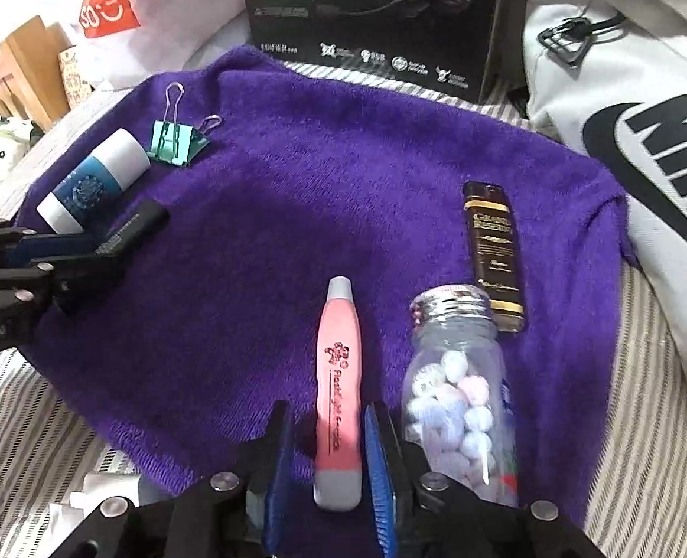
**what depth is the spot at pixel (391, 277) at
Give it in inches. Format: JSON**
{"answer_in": 6.2}

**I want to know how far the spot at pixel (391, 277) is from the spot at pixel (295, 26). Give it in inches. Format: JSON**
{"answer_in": 9.6}

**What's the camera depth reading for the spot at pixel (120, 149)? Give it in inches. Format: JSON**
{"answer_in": 7.0}

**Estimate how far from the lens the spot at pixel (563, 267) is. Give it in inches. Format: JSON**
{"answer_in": 5.7}

